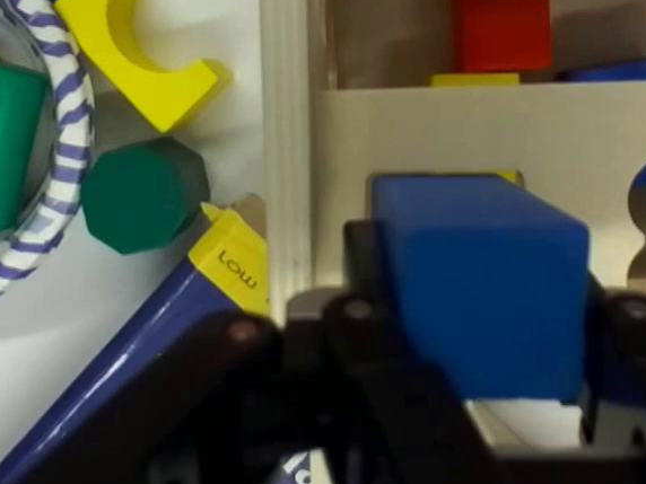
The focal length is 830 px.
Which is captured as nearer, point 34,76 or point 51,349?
point 34,76

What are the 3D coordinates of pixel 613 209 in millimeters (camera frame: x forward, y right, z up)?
(184, 64, 7)

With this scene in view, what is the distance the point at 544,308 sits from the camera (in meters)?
0.135

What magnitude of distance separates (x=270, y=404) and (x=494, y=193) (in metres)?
0.066

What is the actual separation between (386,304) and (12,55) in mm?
227

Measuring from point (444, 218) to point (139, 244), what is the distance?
0.543 feet

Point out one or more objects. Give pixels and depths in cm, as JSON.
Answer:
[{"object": "yellow arch", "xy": [118, 49], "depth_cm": 27.9}, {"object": "green block", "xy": [145, 193], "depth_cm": 27.9}, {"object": "box", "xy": [285, 24], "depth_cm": 16.8}, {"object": "blue block", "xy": [490, 284], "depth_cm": 13.4}]

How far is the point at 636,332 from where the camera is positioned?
124 mm

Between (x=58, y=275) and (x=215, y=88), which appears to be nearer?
(x=215, y=88)

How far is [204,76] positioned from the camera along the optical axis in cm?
28.2

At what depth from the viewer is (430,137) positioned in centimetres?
18.1

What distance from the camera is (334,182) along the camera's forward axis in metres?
0.182

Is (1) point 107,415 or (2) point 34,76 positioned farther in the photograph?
(2) point 34,76

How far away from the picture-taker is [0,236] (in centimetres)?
31.0

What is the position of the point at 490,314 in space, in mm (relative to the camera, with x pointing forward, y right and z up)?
(135, 27, -11)

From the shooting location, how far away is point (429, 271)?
0.133m

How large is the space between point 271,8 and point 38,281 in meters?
0.208

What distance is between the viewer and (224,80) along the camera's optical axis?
0.294 meters
